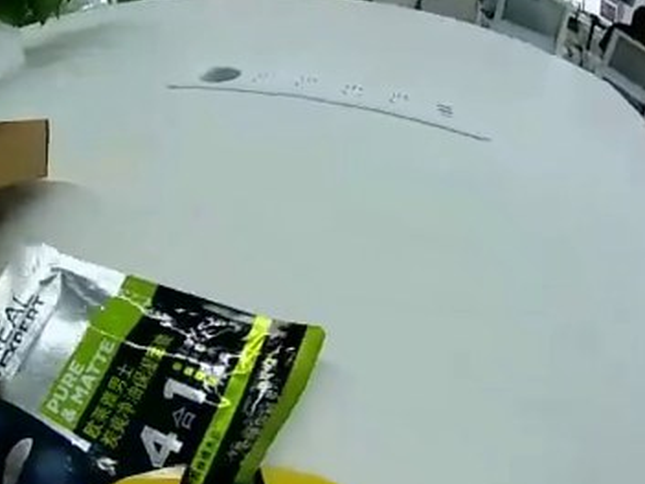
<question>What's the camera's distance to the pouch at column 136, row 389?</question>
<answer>12.8 cm</answer>
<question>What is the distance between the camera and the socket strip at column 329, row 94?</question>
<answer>32.8 cm</answer>
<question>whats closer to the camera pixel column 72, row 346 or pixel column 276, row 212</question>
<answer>pixel column 72, row 346</answer>
